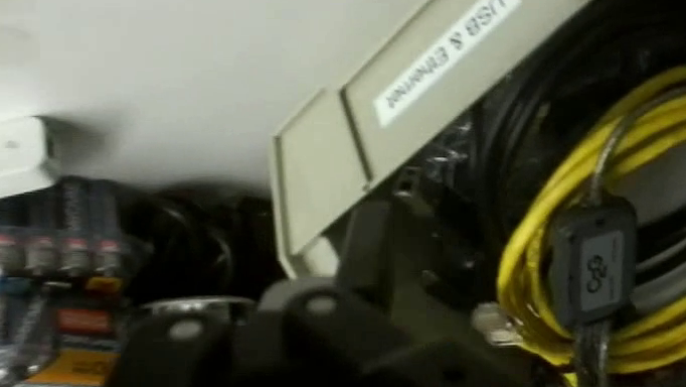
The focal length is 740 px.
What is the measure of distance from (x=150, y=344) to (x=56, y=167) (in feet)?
0.783

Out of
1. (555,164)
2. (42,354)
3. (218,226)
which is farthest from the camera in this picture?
(218,226)

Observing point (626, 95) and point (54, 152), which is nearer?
point (626, 95)

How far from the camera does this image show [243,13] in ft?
1.026

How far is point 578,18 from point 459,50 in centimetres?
4.1

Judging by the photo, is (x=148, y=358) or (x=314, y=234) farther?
(x=314, y=234)

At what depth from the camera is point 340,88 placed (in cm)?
28.2

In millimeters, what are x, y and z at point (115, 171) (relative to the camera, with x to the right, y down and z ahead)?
(-108, -10, 379)

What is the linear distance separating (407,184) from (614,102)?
85mm

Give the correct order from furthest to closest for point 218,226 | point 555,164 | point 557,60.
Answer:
point 218,226 > point 555,164 > point 557,60

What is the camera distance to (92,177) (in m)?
0.378

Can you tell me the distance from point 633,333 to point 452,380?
25.1cm

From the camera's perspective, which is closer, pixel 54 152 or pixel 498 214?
pixel 498 214

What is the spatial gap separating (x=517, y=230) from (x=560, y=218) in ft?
0.055

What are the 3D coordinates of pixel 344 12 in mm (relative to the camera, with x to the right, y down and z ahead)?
(1, -78, 322)

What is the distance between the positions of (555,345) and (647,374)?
7.0cm

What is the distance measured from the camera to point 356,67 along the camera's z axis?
0.911ft

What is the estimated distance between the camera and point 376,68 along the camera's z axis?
27.3 centimetres

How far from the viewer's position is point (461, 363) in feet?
0.300

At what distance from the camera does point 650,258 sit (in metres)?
0.306

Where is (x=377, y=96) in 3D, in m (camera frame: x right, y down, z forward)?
(0.013, -0.035, 0.268)

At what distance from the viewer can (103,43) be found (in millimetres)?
311

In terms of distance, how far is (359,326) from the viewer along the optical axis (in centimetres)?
10.9
